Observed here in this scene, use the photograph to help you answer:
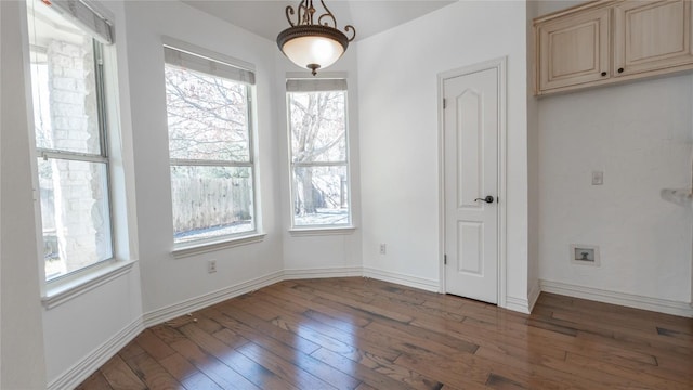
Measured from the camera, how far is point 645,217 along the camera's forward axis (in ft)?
8.43

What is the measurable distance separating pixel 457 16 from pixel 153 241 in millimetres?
3425

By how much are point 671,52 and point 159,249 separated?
4331 millimetres

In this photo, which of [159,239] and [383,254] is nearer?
[159,239]

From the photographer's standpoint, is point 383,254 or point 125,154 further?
point 383,254

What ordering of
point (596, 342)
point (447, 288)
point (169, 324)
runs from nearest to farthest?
point (596, 342) < point (169, 324) < point (447, 288)

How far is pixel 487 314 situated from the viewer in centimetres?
260

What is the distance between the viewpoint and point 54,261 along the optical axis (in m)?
1.86

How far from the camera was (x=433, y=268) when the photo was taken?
3.16 m

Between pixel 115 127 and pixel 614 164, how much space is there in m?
4.17

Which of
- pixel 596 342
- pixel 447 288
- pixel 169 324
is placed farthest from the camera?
pixel 447 288

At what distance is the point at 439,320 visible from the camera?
2525mm

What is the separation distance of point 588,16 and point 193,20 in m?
3.46

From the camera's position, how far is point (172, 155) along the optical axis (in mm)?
2740

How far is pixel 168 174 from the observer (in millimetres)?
2656

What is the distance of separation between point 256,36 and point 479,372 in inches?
144

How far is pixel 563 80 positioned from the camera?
2639 mm

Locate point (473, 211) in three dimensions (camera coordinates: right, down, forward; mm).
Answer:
(1216, 160, 2871)

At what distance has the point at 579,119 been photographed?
110 inches

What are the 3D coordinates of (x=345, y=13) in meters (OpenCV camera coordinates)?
(-0.01, -1.92, 3.19)

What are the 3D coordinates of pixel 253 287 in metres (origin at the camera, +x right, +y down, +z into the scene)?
(-1.02, 1.02, 3.31)

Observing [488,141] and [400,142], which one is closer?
[488,141]

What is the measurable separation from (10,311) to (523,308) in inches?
121
